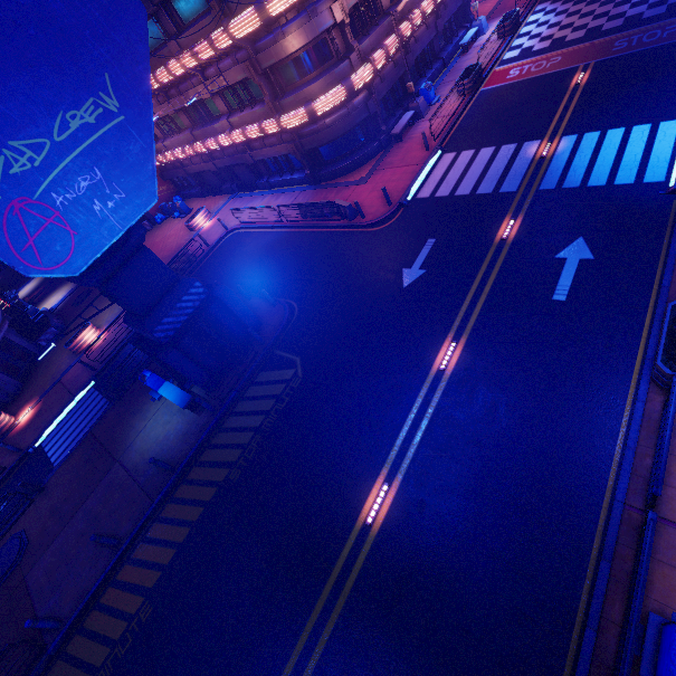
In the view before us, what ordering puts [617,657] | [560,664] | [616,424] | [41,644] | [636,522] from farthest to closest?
[41,644] > [616,424] > [636,522] > [560,664] > [617,657]

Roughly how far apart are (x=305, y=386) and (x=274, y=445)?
8.06 ft

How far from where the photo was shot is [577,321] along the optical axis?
34.9 ft

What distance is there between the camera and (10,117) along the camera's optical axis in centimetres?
805

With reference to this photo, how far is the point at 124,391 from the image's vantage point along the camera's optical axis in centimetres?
1906

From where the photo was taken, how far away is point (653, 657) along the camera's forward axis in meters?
6.21

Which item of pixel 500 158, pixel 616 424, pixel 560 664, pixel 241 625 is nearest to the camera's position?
pixel 560 664

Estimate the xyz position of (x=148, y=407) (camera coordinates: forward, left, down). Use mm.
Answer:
(17478, 9203, 3333)

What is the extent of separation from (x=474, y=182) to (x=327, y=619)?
17.8 meters

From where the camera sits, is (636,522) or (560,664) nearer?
(560,664)

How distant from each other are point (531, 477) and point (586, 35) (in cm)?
2623

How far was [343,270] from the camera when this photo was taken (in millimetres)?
17353

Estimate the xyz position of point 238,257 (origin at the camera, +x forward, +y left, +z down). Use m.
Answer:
(23.37, 6.51, -5.30)

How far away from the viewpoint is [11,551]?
15.4m

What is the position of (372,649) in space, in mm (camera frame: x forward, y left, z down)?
(8258, -787, 7058)

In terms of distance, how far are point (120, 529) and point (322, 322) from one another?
11.0 metres

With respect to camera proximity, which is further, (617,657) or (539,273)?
(539,273)

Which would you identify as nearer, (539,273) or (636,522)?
(636,522)

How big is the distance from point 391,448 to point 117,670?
10201 millimetres

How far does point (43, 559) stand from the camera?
47.5 ft

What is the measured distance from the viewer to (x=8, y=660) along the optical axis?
11290mm

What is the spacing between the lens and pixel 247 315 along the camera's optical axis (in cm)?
1661

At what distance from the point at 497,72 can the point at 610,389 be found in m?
23.3
